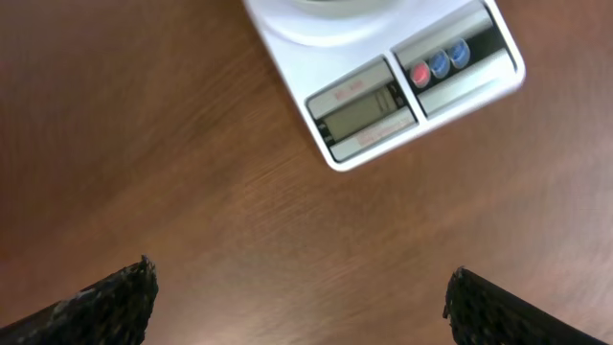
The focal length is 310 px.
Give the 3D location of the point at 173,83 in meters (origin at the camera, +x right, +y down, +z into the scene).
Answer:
(-0.125, -0.084, 0.291)

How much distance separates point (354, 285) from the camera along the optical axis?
0.253 meters

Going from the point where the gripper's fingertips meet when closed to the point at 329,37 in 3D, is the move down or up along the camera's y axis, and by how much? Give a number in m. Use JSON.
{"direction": "up", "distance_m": 0.130}

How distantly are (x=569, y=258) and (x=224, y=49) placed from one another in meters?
0.318

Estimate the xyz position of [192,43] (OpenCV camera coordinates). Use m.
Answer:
(-0.106, -0.120, 0.287)

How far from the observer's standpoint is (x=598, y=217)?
21.5cm

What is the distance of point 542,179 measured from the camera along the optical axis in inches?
8.74

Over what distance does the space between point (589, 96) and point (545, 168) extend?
0.057 m

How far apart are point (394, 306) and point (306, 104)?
17.3 cm

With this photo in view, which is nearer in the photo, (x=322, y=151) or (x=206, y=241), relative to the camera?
(x=322, y=151)

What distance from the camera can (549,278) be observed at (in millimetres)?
221

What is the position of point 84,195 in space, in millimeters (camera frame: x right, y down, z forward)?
(-227, 23, 315)

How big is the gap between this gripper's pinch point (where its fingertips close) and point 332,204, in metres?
0.163

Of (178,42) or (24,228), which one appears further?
(24,228)

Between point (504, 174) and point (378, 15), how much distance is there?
147mm

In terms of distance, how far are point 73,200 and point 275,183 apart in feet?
0.725

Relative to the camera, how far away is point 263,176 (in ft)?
0.887

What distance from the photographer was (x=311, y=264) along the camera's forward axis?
261mm

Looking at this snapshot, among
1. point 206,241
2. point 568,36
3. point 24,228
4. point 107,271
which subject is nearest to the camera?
point 568,36

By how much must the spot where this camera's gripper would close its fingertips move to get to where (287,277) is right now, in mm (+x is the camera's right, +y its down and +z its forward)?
(-16, 55, 171)

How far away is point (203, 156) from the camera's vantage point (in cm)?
28.4

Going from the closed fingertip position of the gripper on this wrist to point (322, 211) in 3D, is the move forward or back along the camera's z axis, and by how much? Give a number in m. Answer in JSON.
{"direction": "forward", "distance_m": 0.164}

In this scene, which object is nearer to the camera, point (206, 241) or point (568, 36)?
point (568, 36)

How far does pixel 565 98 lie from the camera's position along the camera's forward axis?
21.9cm

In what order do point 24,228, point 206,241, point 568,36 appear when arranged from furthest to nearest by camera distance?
point 24,228 > point 206,241 > point 568,36

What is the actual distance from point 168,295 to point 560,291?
0.323 meters

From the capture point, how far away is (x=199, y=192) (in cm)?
28.5
